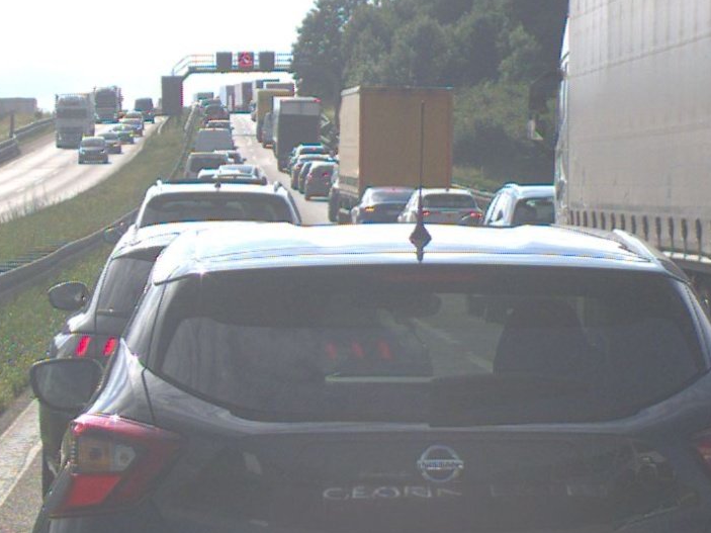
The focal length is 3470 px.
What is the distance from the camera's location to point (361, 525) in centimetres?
703

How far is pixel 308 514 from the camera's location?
7159mm

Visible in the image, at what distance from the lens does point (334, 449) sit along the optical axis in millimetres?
7066

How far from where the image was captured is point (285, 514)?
7116mm

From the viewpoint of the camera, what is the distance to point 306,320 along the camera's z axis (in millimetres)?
7229

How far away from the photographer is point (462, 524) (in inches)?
280

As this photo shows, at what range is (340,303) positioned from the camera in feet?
23.6

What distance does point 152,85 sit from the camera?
23.7ft

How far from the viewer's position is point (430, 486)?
7.03 metres
